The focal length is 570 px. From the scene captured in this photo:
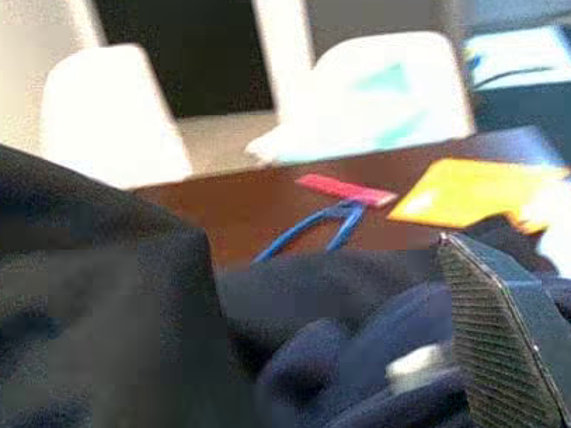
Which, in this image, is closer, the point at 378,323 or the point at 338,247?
the point at 378,323

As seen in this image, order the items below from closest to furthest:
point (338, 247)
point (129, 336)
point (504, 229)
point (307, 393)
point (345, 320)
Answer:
point (129, 336), point (307, 393), point (345, 320), point (504, 229), point (338, 247)

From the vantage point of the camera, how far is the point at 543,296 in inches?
3.34

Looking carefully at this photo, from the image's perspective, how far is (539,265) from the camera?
43.8cm

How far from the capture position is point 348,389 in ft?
0.894

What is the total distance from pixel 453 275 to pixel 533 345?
0.029 meters

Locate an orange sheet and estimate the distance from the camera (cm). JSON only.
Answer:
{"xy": [476, 190], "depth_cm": 58.9}

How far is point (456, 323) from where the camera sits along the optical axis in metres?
0.104

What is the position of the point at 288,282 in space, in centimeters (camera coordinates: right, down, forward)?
(0.1, 4.2, 35.8)

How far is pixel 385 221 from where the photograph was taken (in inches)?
22.87

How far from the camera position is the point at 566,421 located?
0.068m

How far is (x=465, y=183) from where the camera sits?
0.606 m

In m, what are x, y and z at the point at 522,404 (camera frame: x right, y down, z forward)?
(0.031, 0.025, 0.078)

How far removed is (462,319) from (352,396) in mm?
179

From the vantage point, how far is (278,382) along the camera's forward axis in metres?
0.283

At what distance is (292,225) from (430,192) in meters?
0.148

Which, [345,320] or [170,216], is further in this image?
[345,320]

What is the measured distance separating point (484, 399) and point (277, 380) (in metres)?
0.201
